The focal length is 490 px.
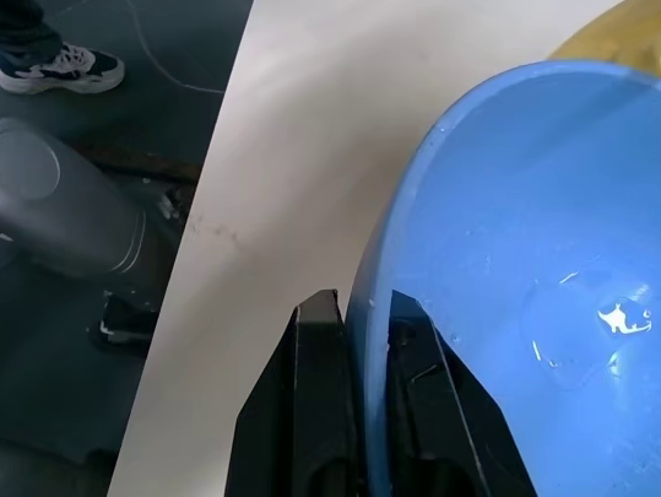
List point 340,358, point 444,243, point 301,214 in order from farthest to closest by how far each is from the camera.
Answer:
point 301,214 → point 444,243 → point 340,358

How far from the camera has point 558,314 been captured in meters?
0.139

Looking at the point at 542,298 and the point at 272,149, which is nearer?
the point at 542,298

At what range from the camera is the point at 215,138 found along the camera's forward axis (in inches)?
11.79

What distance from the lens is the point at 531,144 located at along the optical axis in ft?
0.378

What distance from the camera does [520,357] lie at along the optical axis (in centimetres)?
13.6

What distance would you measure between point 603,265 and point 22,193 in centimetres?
38.5

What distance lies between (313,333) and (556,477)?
103mm

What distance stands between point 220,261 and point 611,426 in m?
0.198

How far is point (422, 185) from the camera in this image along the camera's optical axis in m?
0.077

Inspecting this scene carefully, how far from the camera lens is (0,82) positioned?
3.665 feet

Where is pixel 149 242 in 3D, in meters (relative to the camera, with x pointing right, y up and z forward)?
(-0.180, 0.006, 0.479)

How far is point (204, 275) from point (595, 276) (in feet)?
0.625

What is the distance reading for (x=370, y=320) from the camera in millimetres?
70

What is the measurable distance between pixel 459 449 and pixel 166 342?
212mm

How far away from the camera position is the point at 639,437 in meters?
0.141

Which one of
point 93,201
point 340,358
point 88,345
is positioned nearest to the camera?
point 340,358

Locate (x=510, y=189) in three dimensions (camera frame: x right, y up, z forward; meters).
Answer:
(0.046, 0.015, 0.124)

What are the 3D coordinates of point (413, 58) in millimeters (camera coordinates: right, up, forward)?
(59, 135, 346)

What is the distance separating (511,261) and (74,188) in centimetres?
37.0

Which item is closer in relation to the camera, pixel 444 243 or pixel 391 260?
pixel 391 260

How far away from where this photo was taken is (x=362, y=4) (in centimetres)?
35.9
